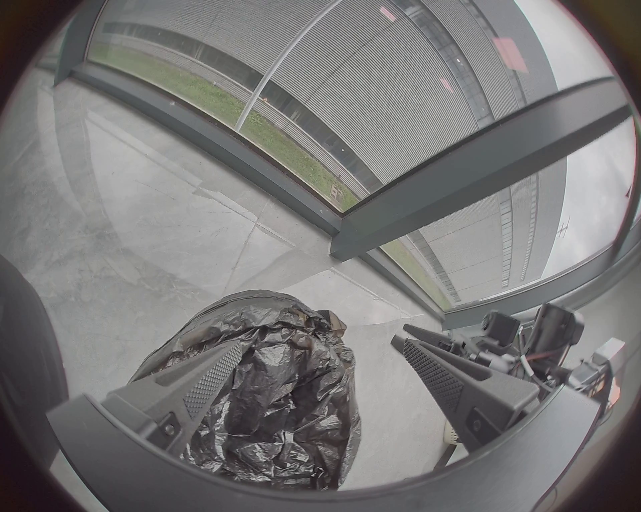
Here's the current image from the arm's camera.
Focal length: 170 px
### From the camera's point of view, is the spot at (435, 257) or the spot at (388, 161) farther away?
the spot at (435, 257)

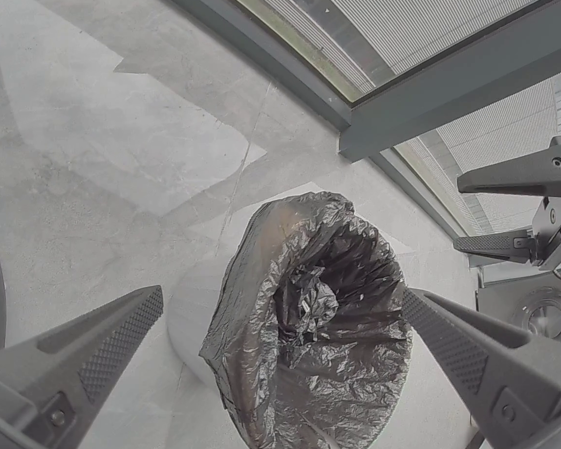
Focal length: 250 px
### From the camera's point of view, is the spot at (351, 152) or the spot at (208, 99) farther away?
the spot at (351, 152)

